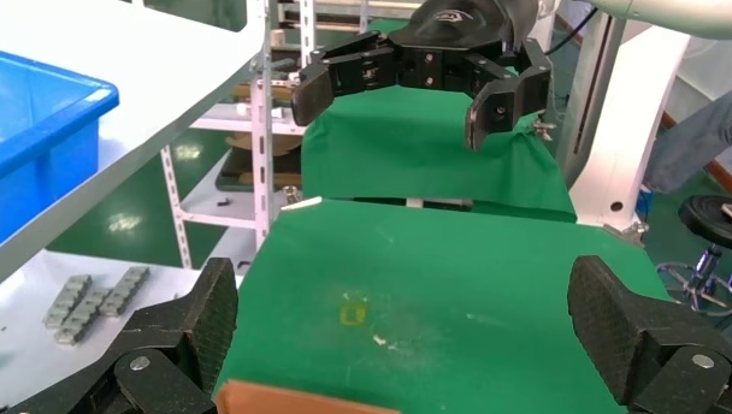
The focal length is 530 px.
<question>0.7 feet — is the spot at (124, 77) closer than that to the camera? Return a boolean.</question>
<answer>False</answer>
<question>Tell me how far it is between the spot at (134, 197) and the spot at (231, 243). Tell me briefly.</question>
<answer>I'd say 2.5 feet.</answer>
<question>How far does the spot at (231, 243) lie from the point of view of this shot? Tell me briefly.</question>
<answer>Close to 6.5 feet.</answer>
